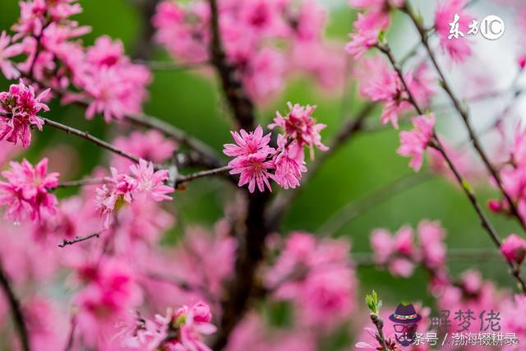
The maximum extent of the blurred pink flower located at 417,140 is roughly forty-nine millimetres.
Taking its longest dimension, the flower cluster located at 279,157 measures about eighty-three millimetres.
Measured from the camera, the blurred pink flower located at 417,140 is seven hundred sixty-three millimetres away.
